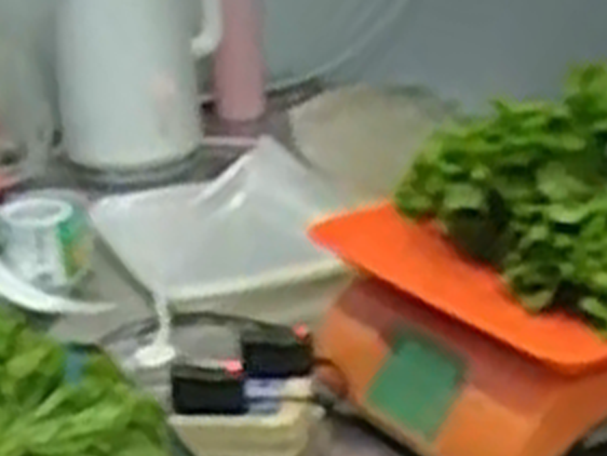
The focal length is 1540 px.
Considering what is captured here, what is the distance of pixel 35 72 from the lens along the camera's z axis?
1514 mm

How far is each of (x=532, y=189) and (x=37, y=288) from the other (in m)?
0.481

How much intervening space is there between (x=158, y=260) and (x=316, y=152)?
0.185 meters

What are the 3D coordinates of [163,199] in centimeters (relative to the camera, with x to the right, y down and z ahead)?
(-13.1, -2.6, 143.3)

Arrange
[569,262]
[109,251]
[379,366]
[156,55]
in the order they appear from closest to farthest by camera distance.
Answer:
1. [569,262]
2. [379,366]
3. [109,251]
4. [156,55]

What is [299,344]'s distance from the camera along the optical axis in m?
1.075

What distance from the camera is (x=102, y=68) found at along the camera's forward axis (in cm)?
153.2

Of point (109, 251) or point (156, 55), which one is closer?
point (109, 251)

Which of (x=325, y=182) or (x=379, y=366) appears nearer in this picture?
(x=379, y=366)

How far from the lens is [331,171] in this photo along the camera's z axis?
1.483m

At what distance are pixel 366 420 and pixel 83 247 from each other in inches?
13.79

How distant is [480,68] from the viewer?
193.7 cm

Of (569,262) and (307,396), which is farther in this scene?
(307,396)

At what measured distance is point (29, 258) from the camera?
1.295 m

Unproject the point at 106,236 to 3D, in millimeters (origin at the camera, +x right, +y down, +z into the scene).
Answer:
(-178, 8, 1388)

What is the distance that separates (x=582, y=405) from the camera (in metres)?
0.962

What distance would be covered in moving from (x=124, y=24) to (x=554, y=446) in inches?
28.13

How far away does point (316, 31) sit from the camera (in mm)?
1779

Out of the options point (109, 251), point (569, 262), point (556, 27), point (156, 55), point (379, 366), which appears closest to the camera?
point (569, 262)

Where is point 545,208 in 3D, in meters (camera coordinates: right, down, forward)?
(0.152, -0.012, 0.990)

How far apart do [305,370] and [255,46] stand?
682mm

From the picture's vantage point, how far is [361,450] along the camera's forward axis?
1.077 meters

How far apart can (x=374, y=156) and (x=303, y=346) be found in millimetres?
472
